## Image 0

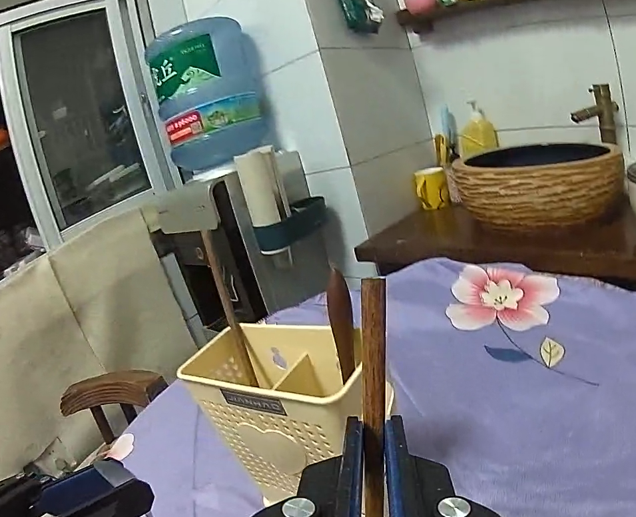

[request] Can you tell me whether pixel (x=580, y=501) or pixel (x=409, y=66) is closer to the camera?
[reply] pixel (x=580, y=501)
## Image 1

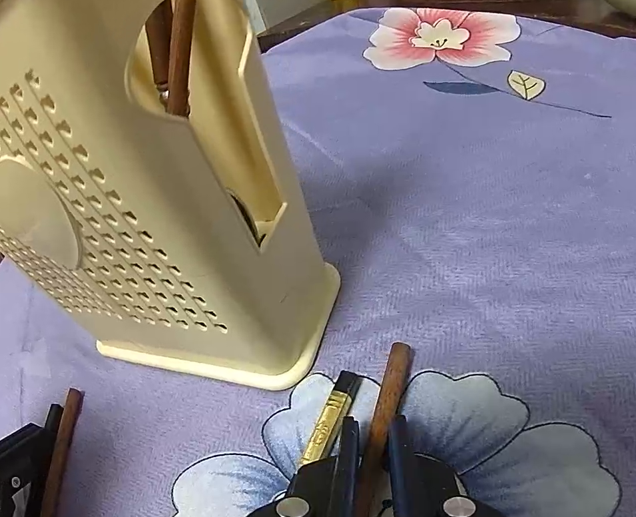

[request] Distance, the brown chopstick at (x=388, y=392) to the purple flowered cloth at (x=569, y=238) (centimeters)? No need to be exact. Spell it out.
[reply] ten centimetres
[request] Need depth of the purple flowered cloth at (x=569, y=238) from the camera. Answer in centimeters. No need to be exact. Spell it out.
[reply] fifteen centimetres
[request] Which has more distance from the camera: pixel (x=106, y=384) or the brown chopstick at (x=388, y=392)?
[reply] pixel (x=106, y=384)
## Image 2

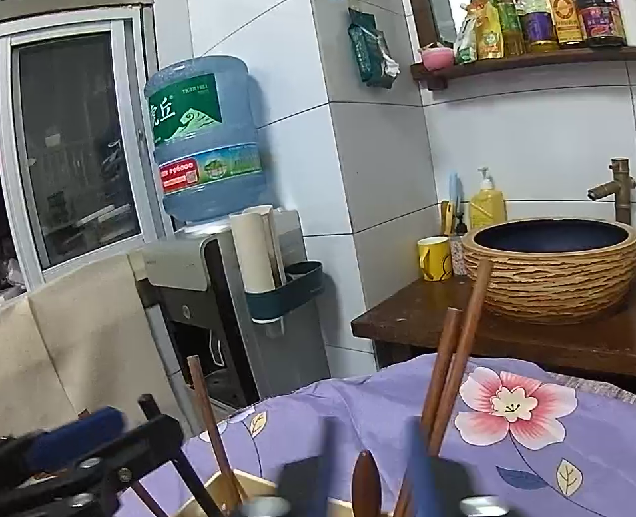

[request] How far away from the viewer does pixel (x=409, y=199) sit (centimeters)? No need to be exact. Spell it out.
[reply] one hundred eight centimetres
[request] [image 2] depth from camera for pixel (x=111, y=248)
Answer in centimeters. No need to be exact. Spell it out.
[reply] one hundred three centimetres
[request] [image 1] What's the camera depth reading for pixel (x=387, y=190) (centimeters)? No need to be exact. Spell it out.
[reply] twenty-two centimetres
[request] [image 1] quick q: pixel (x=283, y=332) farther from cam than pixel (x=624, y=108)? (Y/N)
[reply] N
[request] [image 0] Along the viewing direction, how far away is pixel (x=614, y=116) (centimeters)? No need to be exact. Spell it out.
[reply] eighty centimetres
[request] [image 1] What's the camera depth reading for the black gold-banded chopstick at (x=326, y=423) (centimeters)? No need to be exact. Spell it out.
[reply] thirteen centimetres
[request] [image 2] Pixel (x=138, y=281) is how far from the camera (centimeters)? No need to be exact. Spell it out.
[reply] one hundred five centimetres
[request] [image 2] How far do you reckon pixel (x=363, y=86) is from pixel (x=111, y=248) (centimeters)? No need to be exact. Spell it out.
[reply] seventy-eight centimetres
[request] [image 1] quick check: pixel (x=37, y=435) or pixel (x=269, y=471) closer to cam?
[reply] pixel (x=269, y=471)
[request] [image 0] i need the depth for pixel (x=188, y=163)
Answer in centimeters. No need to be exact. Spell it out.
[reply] one hundred one centimetres
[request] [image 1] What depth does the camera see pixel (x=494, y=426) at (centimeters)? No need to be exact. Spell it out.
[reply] eleven centimetres
